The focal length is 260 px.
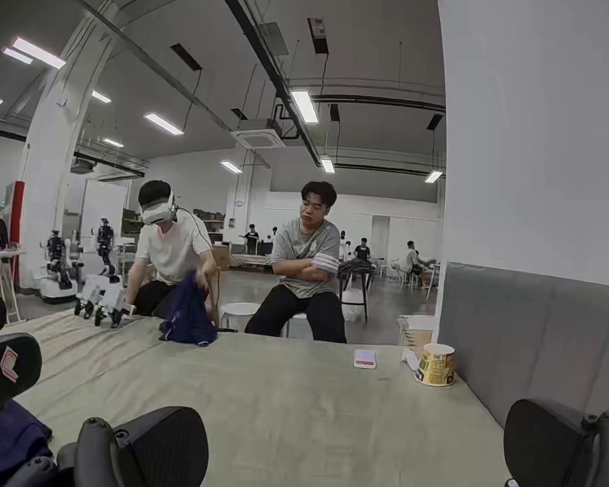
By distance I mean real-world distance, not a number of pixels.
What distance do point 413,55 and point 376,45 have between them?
0.819 m

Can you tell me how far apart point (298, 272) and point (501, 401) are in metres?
1.269

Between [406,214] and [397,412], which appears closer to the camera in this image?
[397,412]

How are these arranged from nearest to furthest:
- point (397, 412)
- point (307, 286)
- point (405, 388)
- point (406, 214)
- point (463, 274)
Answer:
1. point (397, 412)
2. point (405, 388)
3. point (463, 274)
4. point (307, 286)
5. point (406, 214)

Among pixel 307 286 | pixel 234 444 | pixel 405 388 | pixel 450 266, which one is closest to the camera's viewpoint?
pixel 234 444

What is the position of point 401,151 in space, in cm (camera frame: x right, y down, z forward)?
(326.1, -330.8, 856.3)

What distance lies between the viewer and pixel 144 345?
0.852 meters

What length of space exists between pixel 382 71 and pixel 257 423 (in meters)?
6.671

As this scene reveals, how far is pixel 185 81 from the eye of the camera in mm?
6092

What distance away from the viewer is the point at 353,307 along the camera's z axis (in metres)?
3.227

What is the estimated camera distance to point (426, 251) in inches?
291.33

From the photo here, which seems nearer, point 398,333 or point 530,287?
point 530,287

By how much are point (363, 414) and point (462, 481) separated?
29.1 centimetres

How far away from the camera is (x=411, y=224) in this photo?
7.698 m

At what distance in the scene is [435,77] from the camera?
4.922 m

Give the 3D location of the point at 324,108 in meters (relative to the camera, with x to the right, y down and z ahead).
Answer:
(0.471, -4.147, 7.553)

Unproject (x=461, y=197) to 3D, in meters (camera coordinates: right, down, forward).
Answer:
(0.756, -0.249, 1.137)

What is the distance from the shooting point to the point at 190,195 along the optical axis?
9379 millimetres

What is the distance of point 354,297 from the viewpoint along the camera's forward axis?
3269mm

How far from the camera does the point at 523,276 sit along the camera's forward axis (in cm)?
45.8

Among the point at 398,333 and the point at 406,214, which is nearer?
the point at 398,333

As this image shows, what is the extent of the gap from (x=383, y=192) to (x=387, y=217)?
86.0 centimetres

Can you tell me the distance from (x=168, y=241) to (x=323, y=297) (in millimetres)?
994
